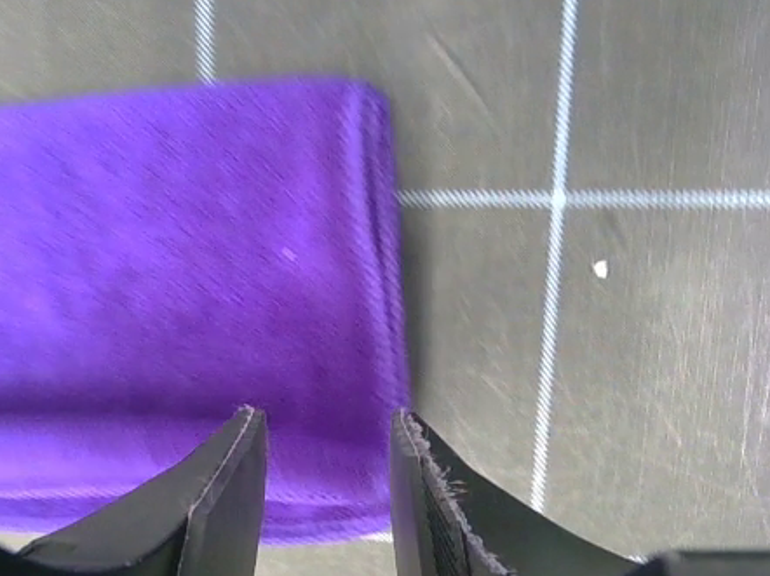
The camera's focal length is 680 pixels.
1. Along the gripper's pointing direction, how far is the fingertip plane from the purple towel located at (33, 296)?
73 millimeters
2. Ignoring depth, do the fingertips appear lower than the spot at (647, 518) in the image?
no
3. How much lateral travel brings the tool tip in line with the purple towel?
left: 97 millimeters
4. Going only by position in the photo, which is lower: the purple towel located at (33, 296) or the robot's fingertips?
the robot's fingertips
